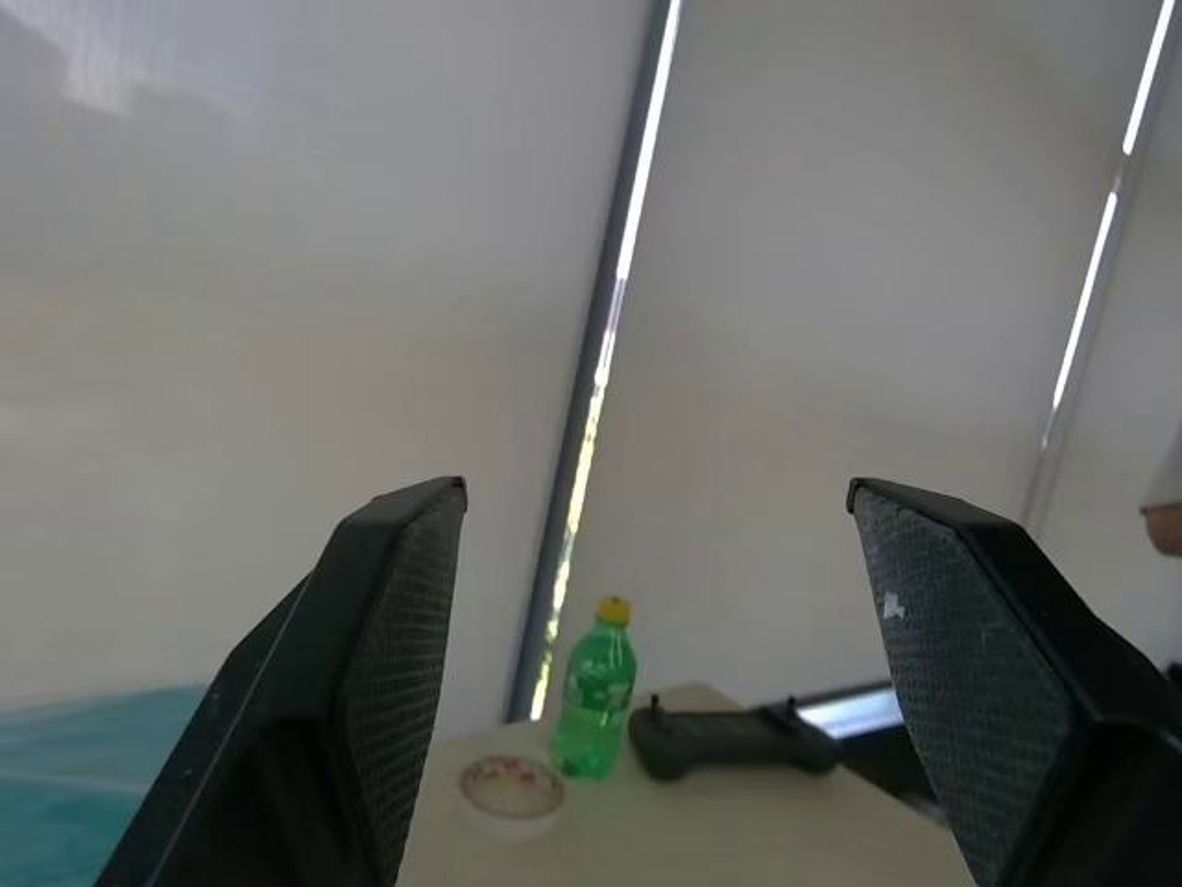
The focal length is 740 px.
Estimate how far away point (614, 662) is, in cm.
64.1
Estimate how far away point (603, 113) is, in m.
0.885
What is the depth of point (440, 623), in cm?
9.2
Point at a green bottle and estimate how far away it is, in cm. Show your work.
Position in the image: (595, 686)
Edge pixels: (580, 777), (615, 597)
Size in pixels = sqrt((615 - 580)^2 + (777 - 597)^2) = 183 px
Physical size ≈ 16.0 cm
Depth = focal length * physical size / size in pixels = 740 * 16.0 / 183 = 64.7 cm
